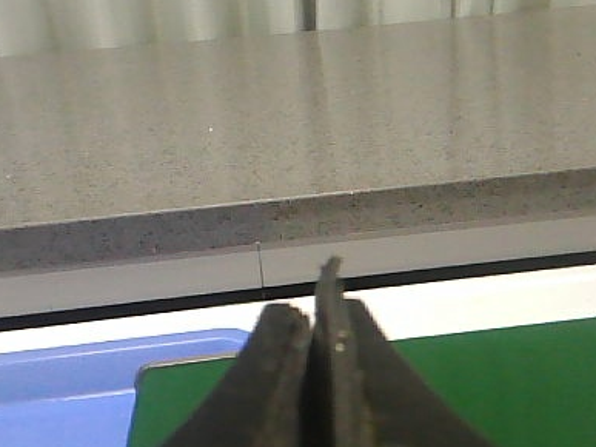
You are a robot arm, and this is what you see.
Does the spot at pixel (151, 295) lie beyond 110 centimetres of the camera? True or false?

False.

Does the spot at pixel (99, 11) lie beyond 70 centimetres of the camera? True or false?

True.

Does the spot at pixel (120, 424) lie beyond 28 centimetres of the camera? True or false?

True.

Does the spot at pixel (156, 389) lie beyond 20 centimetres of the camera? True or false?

True.

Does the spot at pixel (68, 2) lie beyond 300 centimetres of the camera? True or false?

False.

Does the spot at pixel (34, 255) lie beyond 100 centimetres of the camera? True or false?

False.

